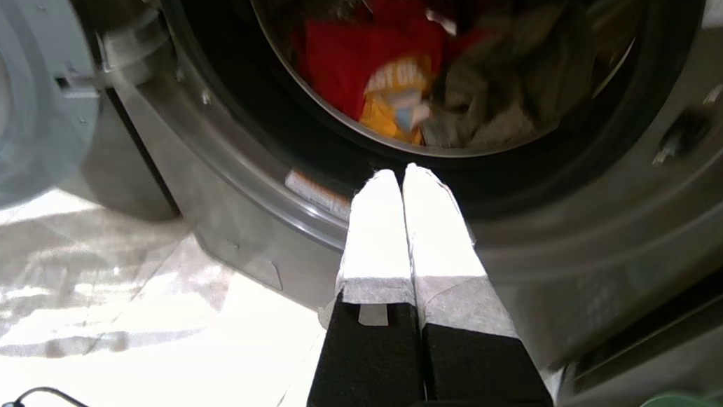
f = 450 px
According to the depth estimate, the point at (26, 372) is 726 mm from the camera.
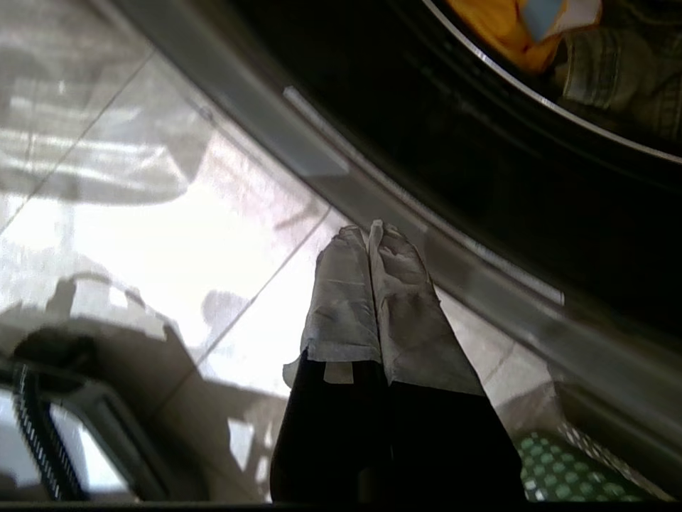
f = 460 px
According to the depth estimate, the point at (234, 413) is 619 mm from the camera.
